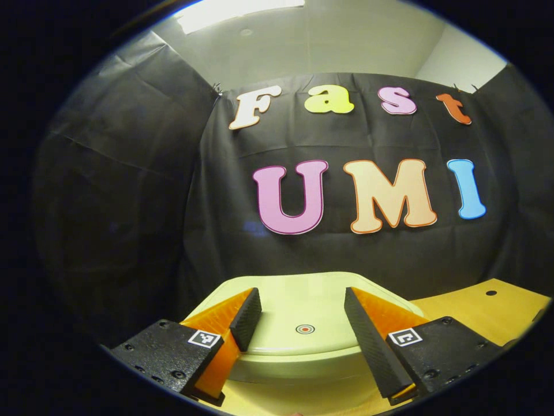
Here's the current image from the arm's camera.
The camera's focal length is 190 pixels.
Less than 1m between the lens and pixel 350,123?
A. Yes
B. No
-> A
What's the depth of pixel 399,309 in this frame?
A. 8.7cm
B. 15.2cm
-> A
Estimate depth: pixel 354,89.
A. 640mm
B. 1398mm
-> A
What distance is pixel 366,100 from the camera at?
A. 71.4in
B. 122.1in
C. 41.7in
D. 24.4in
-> D
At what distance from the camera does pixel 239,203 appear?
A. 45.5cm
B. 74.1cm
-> B
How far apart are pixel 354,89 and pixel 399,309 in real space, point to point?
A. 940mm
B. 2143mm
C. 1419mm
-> A
